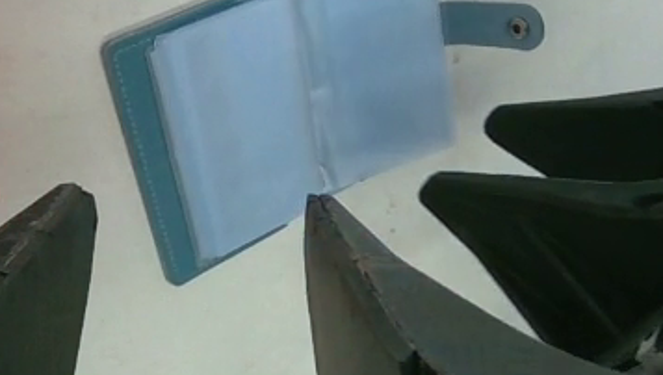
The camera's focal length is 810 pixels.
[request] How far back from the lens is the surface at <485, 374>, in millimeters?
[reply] around 72 millimeters
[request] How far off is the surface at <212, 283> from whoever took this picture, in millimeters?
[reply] around 338 millimeters
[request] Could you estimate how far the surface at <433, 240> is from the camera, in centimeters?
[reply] around 43 centimeters
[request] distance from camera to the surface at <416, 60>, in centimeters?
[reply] around 36 centimeters
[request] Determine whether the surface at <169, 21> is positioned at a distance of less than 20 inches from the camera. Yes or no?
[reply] yes
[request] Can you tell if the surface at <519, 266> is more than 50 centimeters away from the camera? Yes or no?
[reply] no
